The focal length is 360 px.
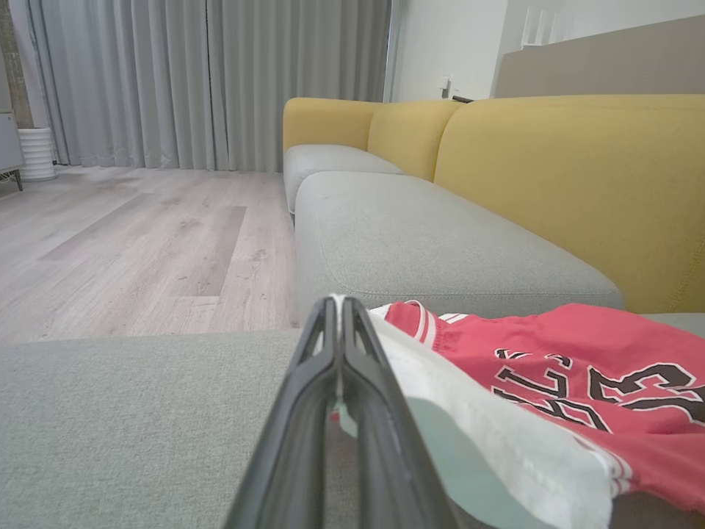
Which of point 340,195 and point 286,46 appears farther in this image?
point 286,46

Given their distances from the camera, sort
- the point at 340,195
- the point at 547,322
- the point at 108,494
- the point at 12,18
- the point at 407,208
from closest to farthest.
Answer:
the point at 108,494
the point at 547,322
the point at 407,208
the point at 340,195
the point at 12,18

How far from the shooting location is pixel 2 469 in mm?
196

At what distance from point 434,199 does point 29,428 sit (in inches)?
40.10

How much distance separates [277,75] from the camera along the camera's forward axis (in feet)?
10.495

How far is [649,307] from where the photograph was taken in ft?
2.216

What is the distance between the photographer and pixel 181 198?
2.299 meters

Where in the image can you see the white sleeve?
(476, 441)

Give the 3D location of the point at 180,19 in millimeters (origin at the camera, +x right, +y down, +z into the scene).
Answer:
(-1396, -1994, 2888)

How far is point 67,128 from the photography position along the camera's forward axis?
116.88 inches

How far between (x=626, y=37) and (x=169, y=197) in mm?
2359

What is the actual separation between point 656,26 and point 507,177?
1.793 ft

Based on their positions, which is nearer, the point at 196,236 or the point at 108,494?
the point at 108,494

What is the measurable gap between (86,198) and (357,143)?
71.45 inches

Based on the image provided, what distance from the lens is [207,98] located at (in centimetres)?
313.2

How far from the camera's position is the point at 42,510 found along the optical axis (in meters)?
0.175

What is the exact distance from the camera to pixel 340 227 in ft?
2.551

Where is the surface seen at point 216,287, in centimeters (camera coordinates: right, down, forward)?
(-46.7, 8.0, 121.6)
